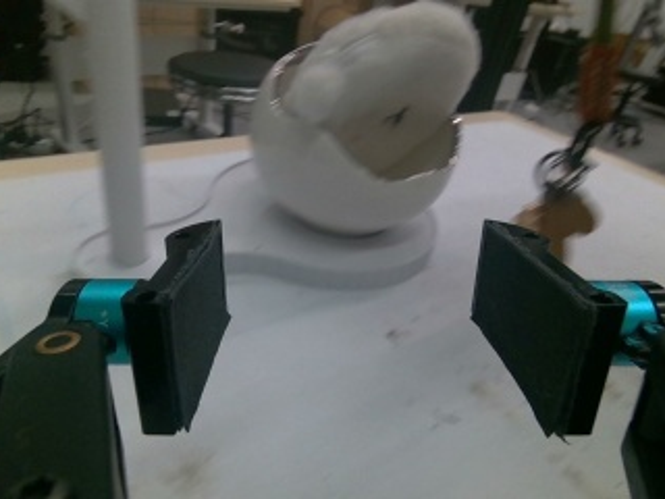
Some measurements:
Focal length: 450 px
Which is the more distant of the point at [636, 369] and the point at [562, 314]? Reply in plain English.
The point at [636, 369].
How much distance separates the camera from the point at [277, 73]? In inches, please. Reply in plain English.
I'd estimate 10.6 in.
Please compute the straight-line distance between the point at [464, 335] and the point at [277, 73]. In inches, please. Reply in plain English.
That's roughly 7.5 in.
